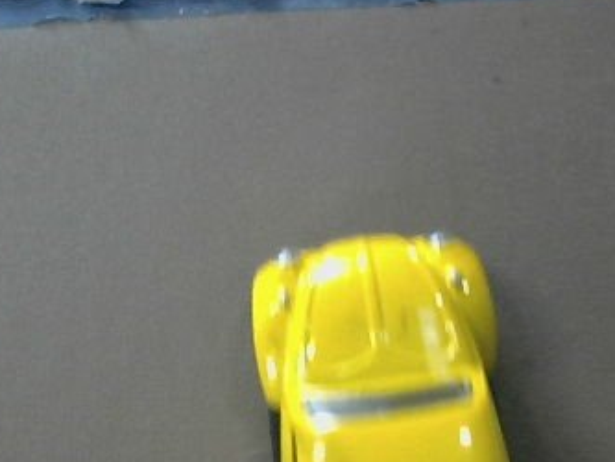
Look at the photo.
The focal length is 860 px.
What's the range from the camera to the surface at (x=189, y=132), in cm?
Roughly 20.6 cm.
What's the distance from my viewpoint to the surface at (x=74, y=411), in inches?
The surface at (x=74, y=411) sits about 7.4 in away.
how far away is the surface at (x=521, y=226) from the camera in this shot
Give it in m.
Approximately 0.193 m.
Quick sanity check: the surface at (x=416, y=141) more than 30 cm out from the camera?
no
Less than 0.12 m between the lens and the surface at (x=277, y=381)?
no
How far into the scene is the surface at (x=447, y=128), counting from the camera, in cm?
About 20.1 cm.
